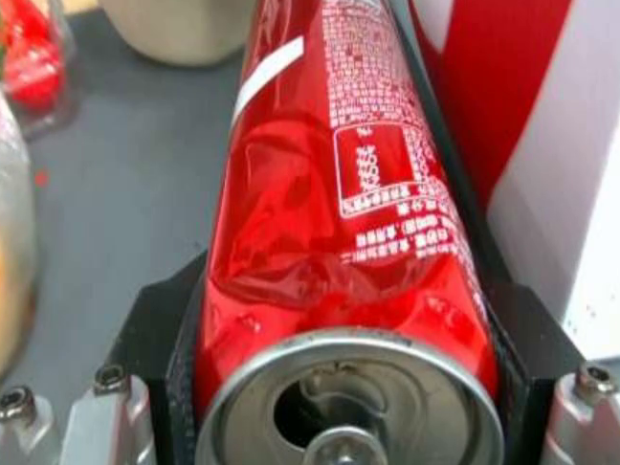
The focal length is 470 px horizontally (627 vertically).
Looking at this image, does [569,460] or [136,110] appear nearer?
[569,460]

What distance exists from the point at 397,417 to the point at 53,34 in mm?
276

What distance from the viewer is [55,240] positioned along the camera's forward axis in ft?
0.624

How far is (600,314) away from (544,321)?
0.033 meters

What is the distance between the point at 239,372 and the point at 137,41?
0.809 ft

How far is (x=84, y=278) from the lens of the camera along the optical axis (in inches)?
6.84

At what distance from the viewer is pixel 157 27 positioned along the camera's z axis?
26.1cm

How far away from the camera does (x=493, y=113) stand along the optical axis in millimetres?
136

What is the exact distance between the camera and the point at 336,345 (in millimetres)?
76

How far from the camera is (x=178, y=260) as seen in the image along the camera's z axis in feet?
0.570

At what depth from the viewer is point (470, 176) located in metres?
0.158

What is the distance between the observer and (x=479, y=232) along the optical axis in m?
0.157

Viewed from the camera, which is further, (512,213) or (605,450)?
(512,213)

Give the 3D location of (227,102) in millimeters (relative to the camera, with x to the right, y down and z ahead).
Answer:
(-44, -52, 250)

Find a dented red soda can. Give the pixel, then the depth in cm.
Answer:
(345, 185), 9.4 cm

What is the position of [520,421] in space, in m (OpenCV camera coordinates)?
(0.038, 0.026, 0.084)

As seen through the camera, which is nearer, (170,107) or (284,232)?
(284,232)

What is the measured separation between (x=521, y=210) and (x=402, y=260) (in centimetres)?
6.0
